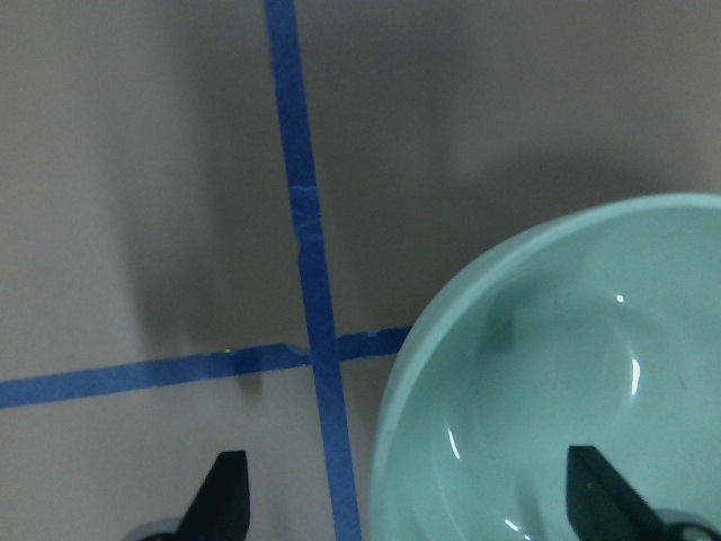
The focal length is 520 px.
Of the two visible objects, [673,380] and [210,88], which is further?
[673,380]

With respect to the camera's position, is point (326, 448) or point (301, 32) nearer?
point (301, 32)

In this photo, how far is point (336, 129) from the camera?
175 mm

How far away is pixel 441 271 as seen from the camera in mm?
187

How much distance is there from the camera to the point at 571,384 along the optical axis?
194 mm

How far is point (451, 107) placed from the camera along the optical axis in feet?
0.584

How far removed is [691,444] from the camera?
0.621 ft

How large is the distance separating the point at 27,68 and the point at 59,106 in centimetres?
1.4

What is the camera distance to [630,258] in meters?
0.173

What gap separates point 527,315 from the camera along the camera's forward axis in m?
0.185

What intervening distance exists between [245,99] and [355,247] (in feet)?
0.198

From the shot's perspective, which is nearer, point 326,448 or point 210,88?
point 210,88

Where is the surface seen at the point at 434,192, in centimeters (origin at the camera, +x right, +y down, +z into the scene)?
(2.5, -2.8, 18.2)

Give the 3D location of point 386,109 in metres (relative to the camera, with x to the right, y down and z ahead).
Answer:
(0.008, -0.055, 0.176)

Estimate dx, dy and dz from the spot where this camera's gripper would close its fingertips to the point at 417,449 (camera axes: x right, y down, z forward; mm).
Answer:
(5, 1, 13)

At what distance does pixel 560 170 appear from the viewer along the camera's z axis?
0.614 feet

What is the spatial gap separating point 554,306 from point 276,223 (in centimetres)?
10.2

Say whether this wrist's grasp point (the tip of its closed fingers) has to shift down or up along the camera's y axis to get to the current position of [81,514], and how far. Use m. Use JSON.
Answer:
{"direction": "down", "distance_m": 0.028}

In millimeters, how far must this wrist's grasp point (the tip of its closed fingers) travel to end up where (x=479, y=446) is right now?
41

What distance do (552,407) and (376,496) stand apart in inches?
3.56

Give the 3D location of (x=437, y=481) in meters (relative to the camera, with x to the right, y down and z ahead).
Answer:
(0.025, 0.072, 0.180)

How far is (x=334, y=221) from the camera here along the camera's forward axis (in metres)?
0.179

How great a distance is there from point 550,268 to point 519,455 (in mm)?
71

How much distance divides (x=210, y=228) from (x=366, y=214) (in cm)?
5.3

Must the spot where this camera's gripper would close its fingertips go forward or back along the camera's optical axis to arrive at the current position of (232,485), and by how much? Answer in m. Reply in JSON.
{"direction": "back", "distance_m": 0.031}
